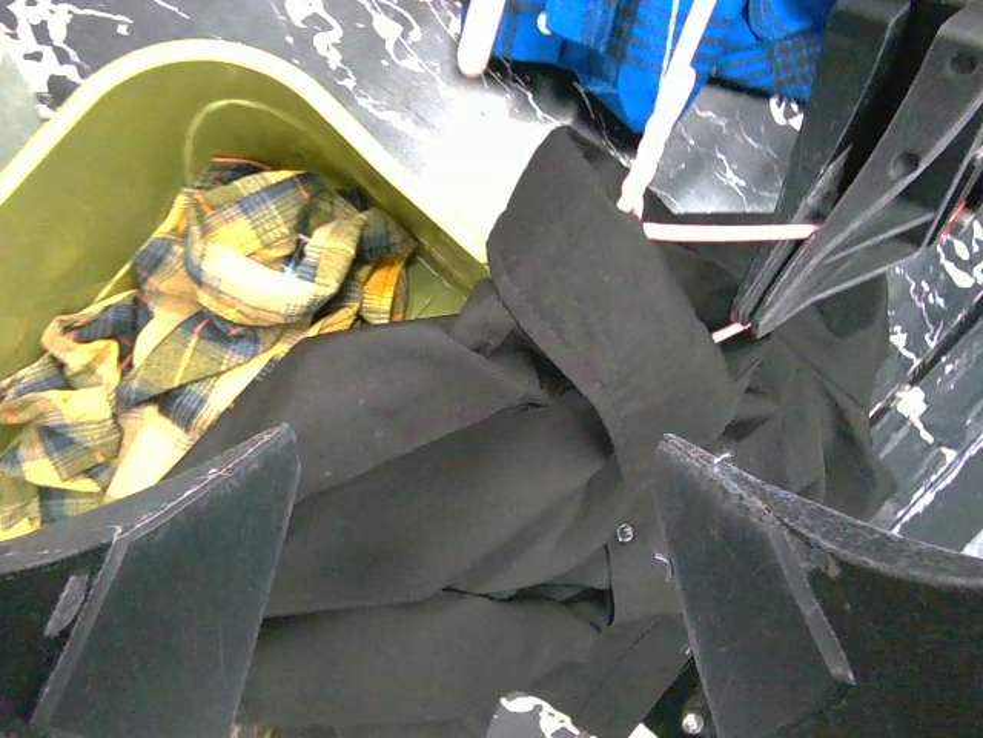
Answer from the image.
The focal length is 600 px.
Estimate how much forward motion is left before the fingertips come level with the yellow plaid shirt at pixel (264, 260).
17.6 centimeters
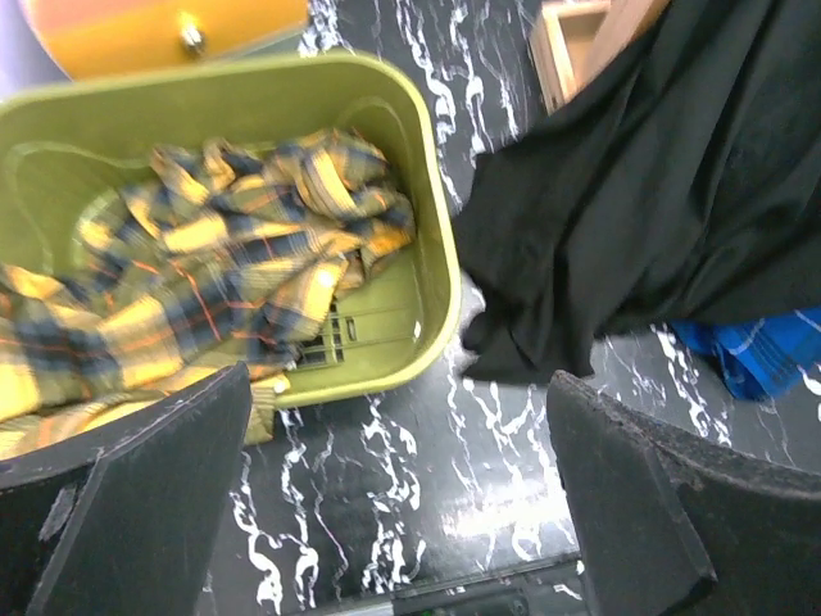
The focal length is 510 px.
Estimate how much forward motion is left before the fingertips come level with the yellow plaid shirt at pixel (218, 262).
25.8 centimeters
